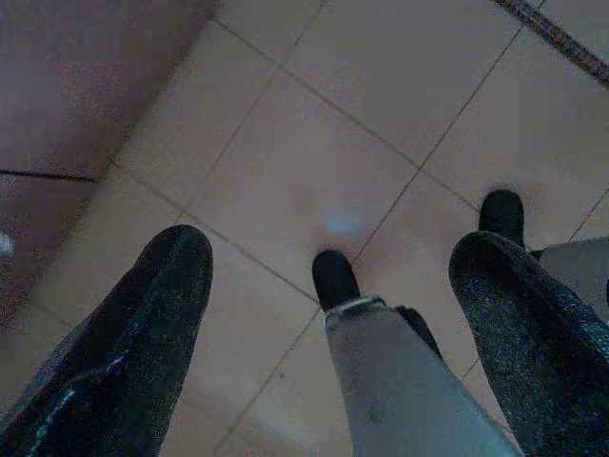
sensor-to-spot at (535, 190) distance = 0.673m
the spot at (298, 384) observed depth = 0.715m
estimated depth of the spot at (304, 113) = 0.656m
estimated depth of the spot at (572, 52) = 0.648m
